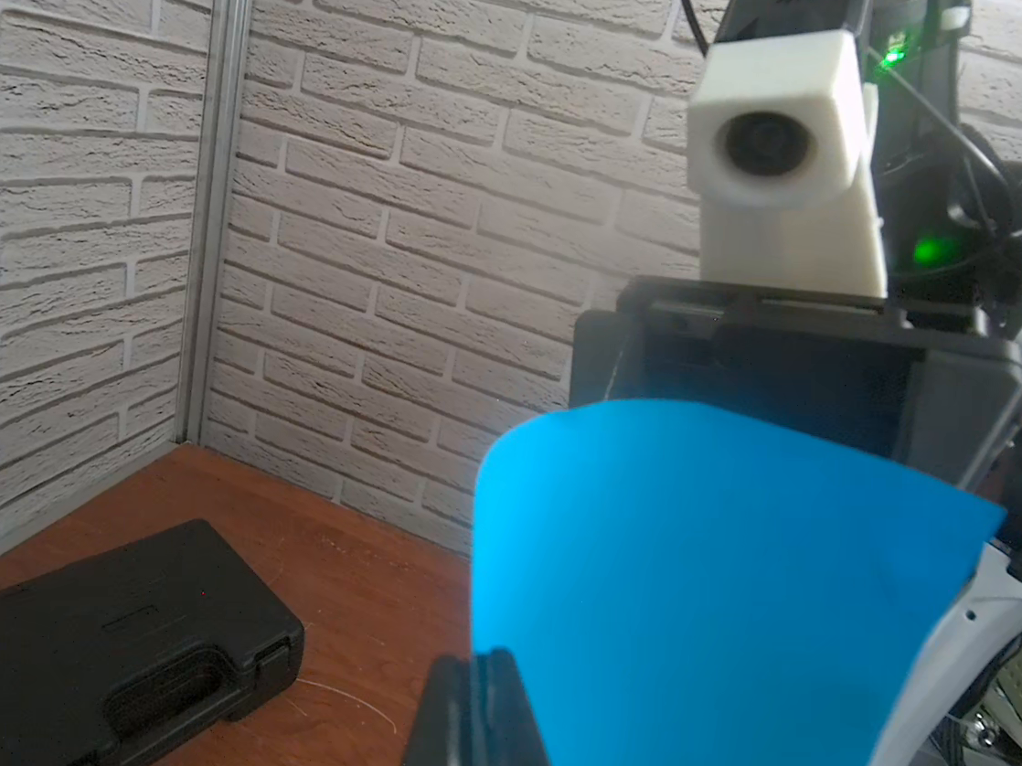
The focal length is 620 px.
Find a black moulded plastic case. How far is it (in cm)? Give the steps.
Position in the image: (116, 669)
Endpoints: (76, 561), (155, 761)
Size in pixels = √((155 - 76)² + (761 - 561)²) = 215 px
True size ≈ 17.8 cm
Depth = focal length · true size / size in pixels = 620 · 17.8 / 215 = 51.3 cm
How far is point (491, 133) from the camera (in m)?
0.721
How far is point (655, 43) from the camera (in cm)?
65.0
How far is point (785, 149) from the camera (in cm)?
14.1
